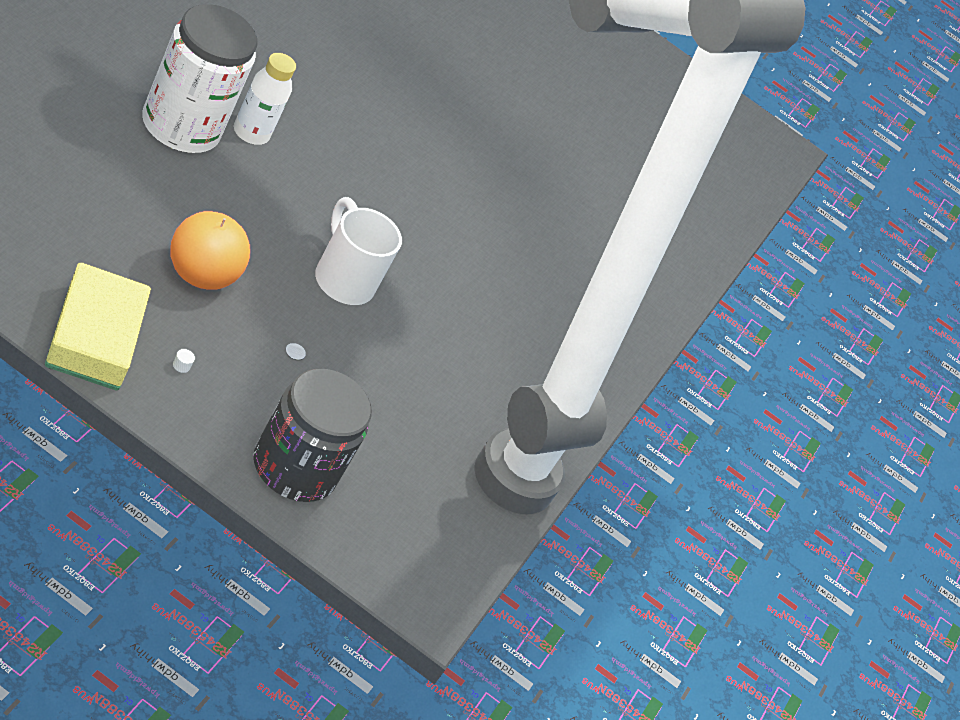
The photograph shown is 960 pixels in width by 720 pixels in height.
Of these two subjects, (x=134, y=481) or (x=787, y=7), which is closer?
(x=787, y=7)

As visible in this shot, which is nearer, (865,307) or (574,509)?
(574,509)

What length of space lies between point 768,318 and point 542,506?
6.381 feet

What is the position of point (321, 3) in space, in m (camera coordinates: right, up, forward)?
(-0.190, 0.428, 2.438)

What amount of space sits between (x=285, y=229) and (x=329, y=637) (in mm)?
993

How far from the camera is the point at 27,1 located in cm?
222.7

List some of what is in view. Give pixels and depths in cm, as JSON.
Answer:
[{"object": "cap", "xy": [183, 361], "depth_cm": 195.9}, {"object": "bottle", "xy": [265, 100], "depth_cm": 218.1}]

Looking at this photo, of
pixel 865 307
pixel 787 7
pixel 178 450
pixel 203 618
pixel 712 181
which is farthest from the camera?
pixel 865 307

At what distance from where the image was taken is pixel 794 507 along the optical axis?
140.89 inches

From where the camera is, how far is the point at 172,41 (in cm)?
209.8

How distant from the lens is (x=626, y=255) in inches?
72.30

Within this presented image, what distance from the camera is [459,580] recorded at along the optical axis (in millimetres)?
1941

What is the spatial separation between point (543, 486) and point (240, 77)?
530mm

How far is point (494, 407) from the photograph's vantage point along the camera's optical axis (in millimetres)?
2112

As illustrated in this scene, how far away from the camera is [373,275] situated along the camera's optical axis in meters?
2.096

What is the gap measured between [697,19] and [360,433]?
1.602 feet

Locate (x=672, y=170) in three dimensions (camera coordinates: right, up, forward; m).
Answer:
(0.168, 0.166, 1.777)

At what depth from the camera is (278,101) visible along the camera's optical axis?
218.4 cm
